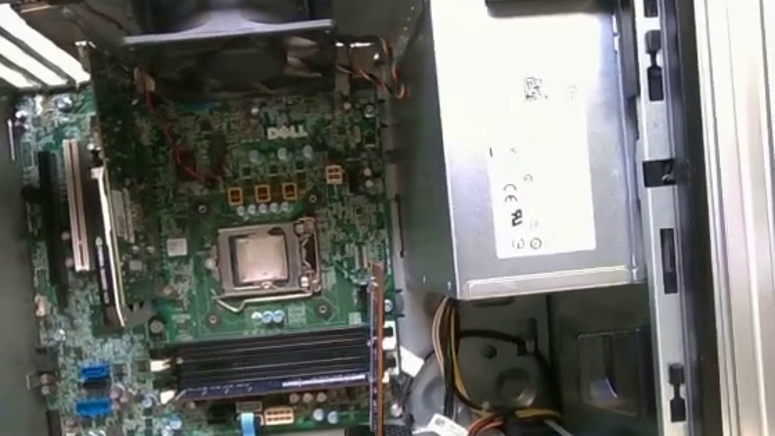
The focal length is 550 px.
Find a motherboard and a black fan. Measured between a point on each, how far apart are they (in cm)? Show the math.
Motherboard: at (208, 237), depth ≈ 37.1 cm
Black fan: at (235, 33), depth ≈ 22.6 cm
Gap in the image plane ≈ 8.6 cm
Depth gap = 37.1 - 22.6 = 14.5 cm
Distance = √(gap in the image plane² + depth gap²) = √(8.6² + 14.5²) = 16.9 cm
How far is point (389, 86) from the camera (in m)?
0.322
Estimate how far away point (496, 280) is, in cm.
23.1
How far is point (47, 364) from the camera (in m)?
0.363
